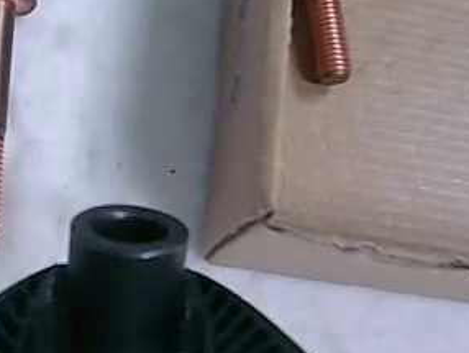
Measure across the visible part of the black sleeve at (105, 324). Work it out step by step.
Physical size: about 2.1 cm
Edges: (59, 321), (185, 331)
Size in pixels = sqrt((185 - 59)^2 + (331 - 321)^2) = 126 px
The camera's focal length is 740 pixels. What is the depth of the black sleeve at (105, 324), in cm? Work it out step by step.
Distance from the camera = focal length * physical size / size in pixels = 740 * 2.1 / 126 = 12.3 cm
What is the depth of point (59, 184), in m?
0.19
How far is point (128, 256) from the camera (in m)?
0.11
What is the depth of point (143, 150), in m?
0.20
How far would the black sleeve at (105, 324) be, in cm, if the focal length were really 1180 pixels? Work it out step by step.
Distance from the camera = focal length * physical size / size in pixels = 1180 * 2.1 / 126 = 19.7 cm
